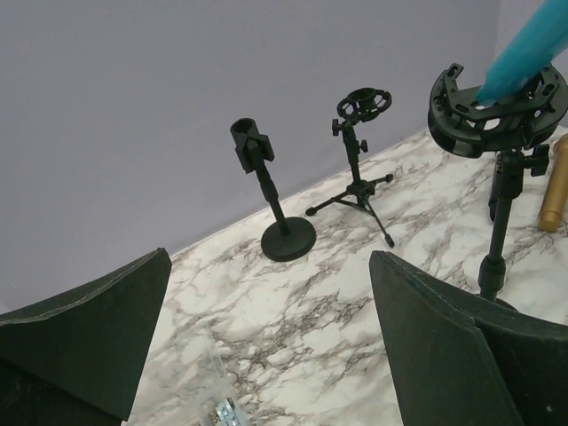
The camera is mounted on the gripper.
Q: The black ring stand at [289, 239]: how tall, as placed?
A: 23.9cm
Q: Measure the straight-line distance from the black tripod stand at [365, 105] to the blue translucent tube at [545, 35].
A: 37.9cm
